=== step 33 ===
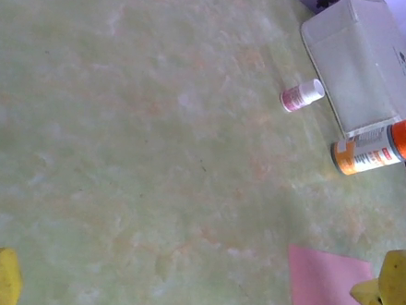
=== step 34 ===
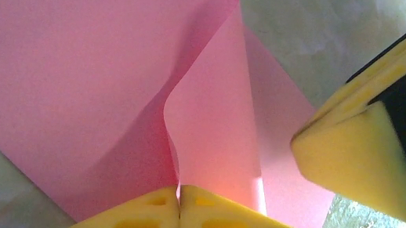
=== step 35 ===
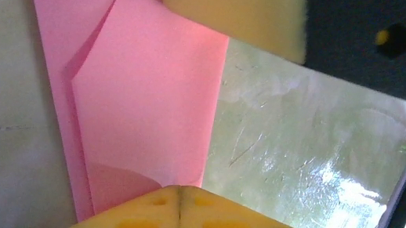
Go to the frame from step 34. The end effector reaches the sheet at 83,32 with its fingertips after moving 0.031m to the left, 0.040m up and 0.025m forward.
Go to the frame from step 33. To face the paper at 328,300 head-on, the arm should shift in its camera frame down.
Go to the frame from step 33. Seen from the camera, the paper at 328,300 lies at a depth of 0.418m.
